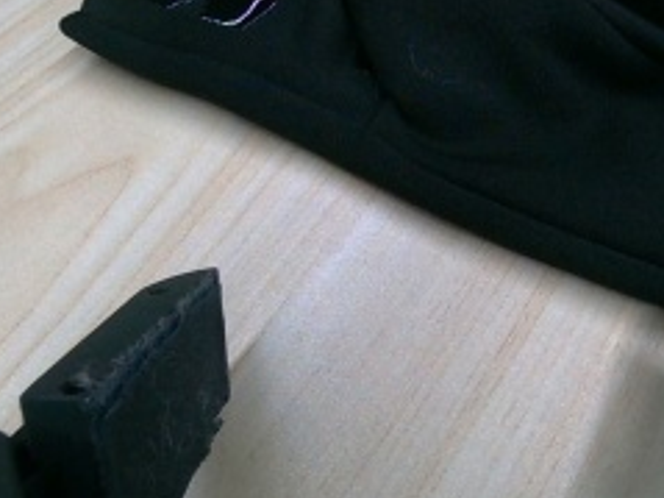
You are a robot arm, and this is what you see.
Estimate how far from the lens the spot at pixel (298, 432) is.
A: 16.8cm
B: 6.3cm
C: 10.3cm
C

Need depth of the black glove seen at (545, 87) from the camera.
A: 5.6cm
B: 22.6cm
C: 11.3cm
C

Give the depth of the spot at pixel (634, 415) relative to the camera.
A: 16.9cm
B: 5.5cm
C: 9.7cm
C

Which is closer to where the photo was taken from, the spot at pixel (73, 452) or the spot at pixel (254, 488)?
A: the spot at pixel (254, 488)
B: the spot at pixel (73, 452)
B

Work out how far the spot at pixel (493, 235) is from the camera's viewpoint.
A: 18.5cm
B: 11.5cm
B

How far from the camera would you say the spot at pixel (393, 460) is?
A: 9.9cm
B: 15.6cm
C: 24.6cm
A

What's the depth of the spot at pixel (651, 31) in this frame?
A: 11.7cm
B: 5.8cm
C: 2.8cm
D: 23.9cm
A

